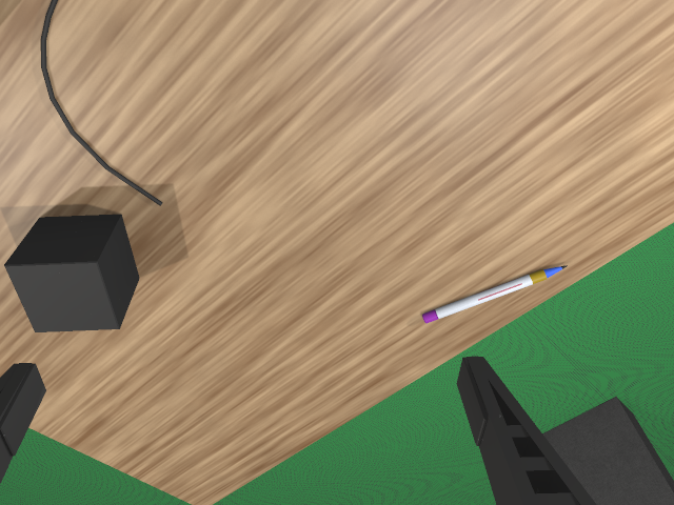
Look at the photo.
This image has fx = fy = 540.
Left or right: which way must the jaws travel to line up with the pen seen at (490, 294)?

Right, as far as I can tell.

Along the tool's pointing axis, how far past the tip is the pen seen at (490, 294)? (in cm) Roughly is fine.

The pen seen at (490, 294) is 27 cm ahead.

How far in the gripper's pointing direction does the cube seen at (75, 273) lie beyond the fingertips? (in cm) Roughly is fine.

Approx. 21 cm.

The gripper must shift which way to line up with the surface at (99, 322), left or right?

I'd say left.

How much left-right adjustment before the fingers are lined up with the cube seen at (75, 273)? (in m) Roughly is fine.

I'd say 0.14 m to the left.

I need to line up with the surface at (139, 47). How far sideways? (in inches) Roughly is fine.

3 in to the left, more or less.

